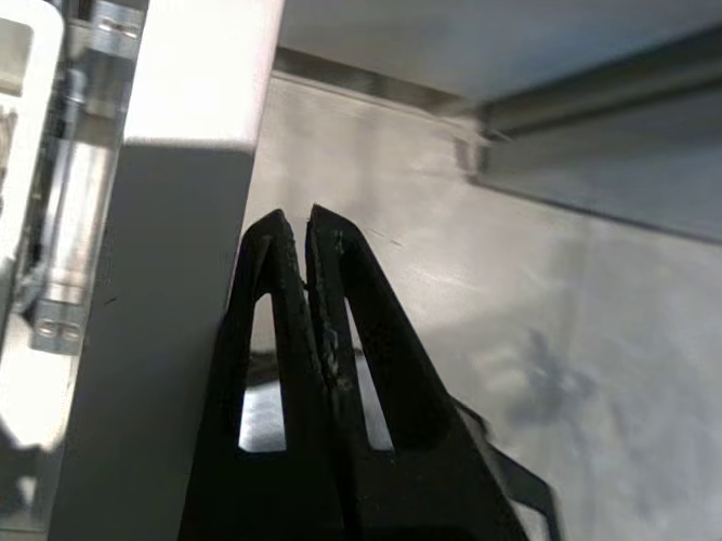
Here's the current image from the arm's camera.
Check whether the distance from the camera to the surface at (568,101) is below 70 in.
Yes

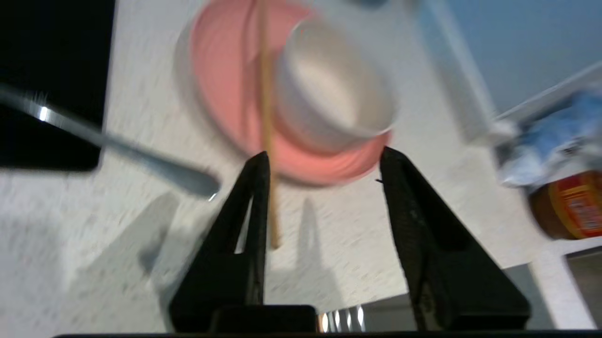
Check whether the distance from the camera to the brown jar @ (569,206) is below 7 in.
No

